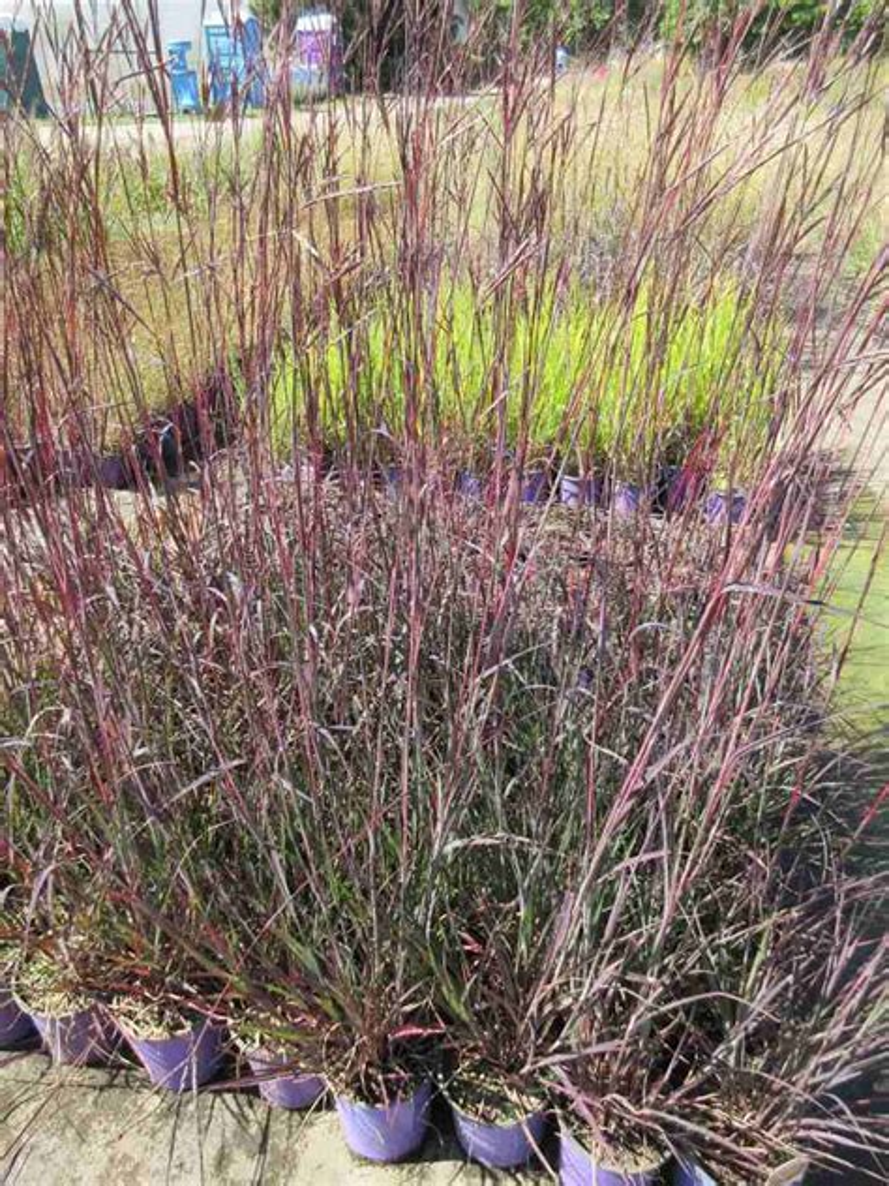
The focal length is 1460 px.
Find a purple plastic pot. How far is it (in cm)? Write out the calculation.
Location: (182, 1057)
Edges: (143, 1064), (222, 1048)
Size in the image = sqrt((222 - 143)**2 + (1064 - 1048)**2) = 81 px
True size ~ 15.0 cm
Distance from the camera = focal length * true size / size in the image = 1460 * 15.0 / 81 = 270.4 cm
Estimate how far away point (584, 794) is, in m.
2.680
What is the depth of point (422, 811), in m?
2.654
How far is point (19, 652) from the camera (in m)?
2.953
